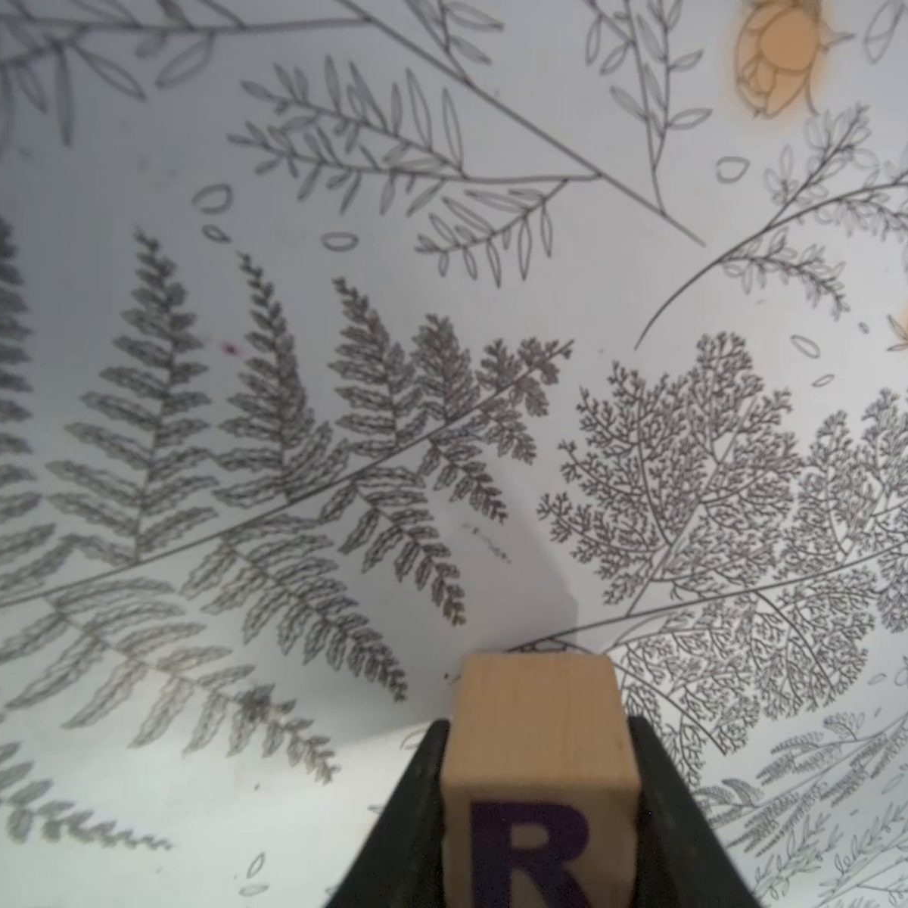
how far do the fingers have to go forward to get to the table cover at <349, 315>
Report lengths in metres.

0.019m

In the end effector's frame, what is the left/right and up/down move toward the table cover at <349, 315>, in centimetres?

left 2.9cm and up 6.9cm

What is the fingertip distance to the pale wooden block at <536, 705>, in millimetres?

14mm

